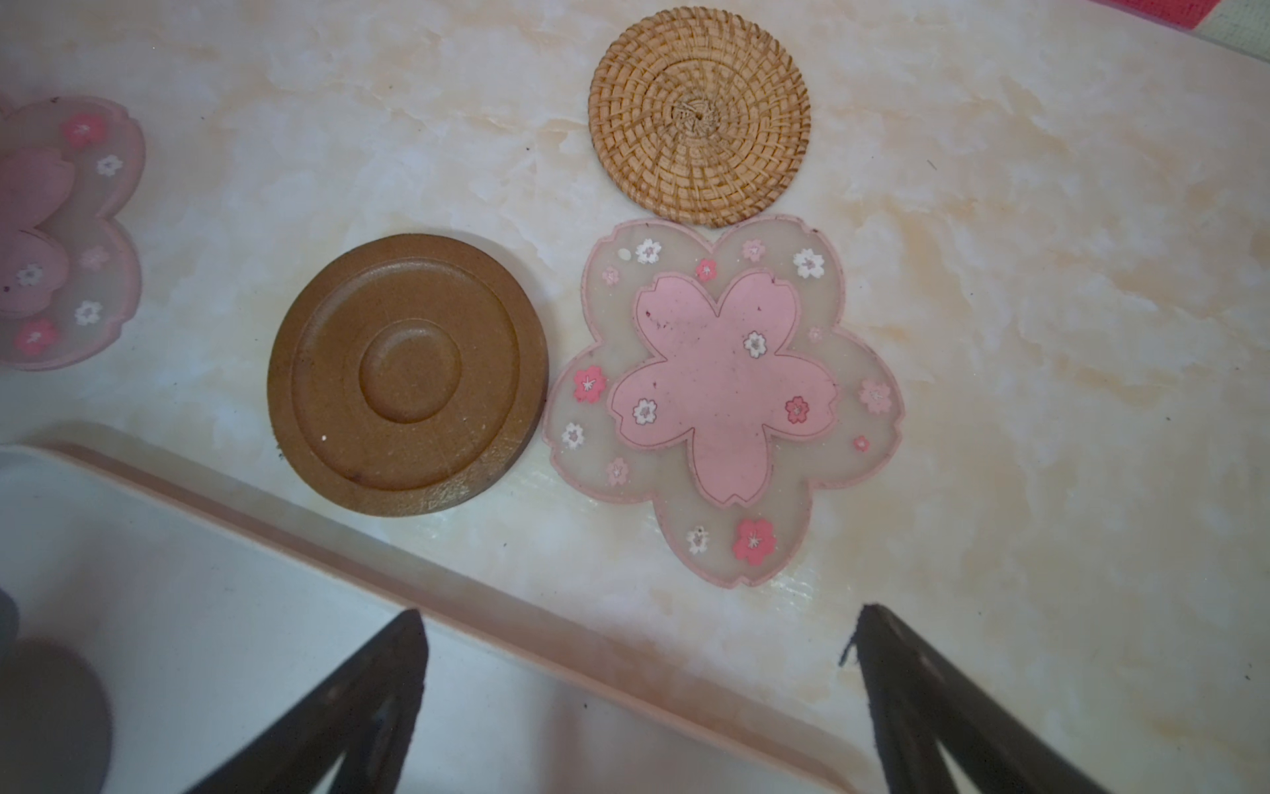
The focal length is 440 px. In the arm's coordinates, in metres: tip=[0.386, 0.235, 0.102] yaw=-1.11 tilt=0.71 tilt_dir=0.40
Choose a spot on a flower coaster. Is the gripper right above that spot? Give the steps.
Flower coaster: at (725, 406)
Where the gripper would land: (627, 574)
Gap right in the image: about 0.041 m
Gap up in the image: about 0.065 m
Image right, in the arm's axes = (cos(yaw), sin(yaw)) = (cos(-1.11), sin(-1.11)) = (0.445, -0.896)
Image up, in the arm's axes = (-sin(yaw), cos(yaw)) = (0.896, 0.445)
Move = gap right * image right + gap up * image up = 0.041 * (0.445, -0.896) + 0.065 * (0.896, 0.445) = (0.076, -0.008) m
Goal = tip + move = (0.386, 0.235) + (0.076, -0.008) = (0.462, 0.227) m
Length of the move = sqrt(0.076^2 + (-0.008)^2) = 0.076 m
Lined up (within 0.02 m)? 0.076 >= 0.02, so no
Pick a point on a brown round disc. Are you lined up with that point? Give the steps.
Brown round disc: at (407, 362)
Where the gripper would land: (627, 574)
Gap right in the image: about -0.095 m
Gap up in the image: about 0.079 m
Image right, in the arm's axes = (cos(yaw), sin(yaw)) = (cos(-1.11), sin(-1.11)) = (0.445, -0.896)
Image up, in the arm's axes = (-sin(yaw), cos(yaw)) = (0.896, 0.445)
Move = gap right * image right + gap up * image up = -0.095 * (0.445, -0.896) + 0.079 * (0.896, 0.445) = (0.029, 0.120) m
Goal = tip + move = (0.386, 0.235) + (0.029, 0.120) = (0.415, 0.355) m
Length of the move = sqrt(0.029^2 + 0.120^2) = 0.123 m
Lined up (within 0.02 m)? 0.123 >= 0.02, so no
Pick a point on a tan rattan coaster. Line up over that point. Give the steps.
Tan rattan coaster: at (698, 108)
Where the gripper would land: (627, 574)
Gap right in the image: about 0.032 m
Gap up in the image: about 0.201 m
Image right, in the arm's axes = (cos(yaw), sin(yaw)) = (cos(-1.11), sin(-1.11)) = (0.445, -0.896)
Image up, in the arm's axes = (-sin(yaw), cos(yaw)) = (0.896, 0.445)
Move = gap right * image right + gap up * image up = 0.032 * (0.445, -0.896) + 0.201 * (0.896, 0.445) = (0.194, 0.061) m
Goal = tip + move = (0.386, 0.235) + (0.194, 0.061) = (0.580, 0.296) m
Length of the move = sqrt(0.194^2 + 0.061^2) = 0.203 m
Lined up already (within 0.02 m)? 0.203 >= 0.02, so no
